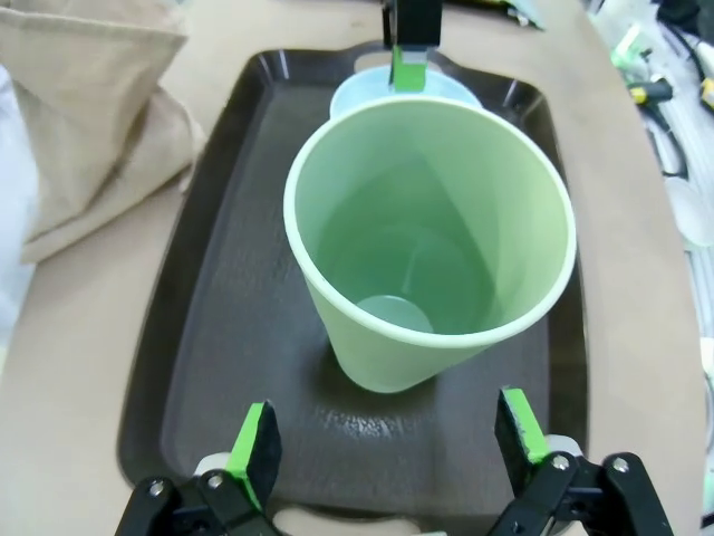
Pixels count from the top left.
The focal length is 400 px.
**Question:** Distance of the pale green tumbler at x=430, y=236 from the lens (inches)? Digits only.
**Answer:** 7.8

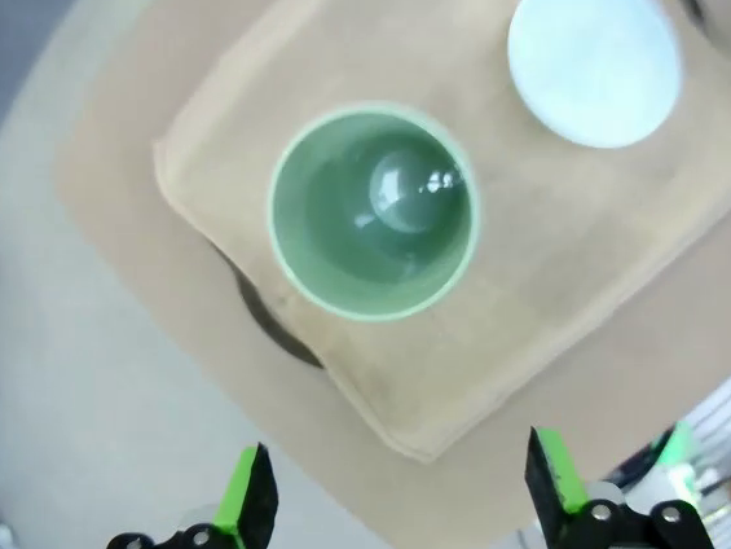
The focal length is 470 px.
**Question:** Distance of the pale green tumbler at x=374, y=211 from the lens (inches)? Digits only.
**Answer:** 13.6

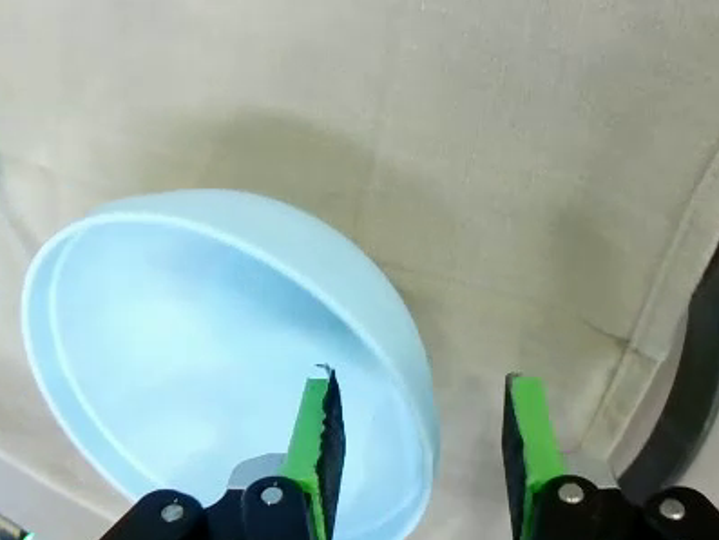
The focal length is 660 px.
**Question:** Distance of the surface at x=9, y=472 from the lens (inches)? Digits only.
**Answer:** 14.1

